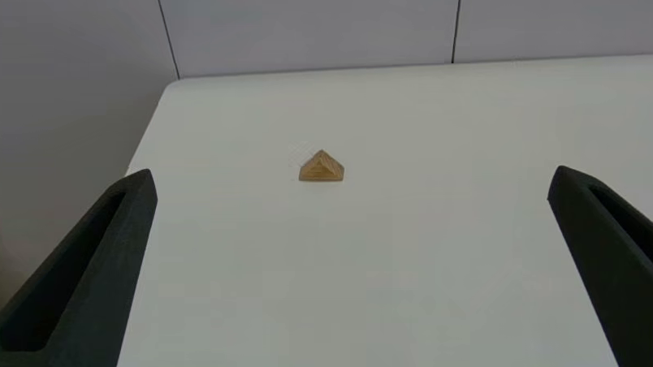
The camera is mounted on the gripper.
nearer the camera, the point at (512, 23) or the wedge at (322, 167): the wedge at (322, 167)
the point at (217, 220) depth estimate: 52cm
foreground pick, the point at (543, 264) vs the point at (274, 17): the point at (543, 264)
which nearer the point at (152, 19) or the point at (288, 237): the point at (288, 237)
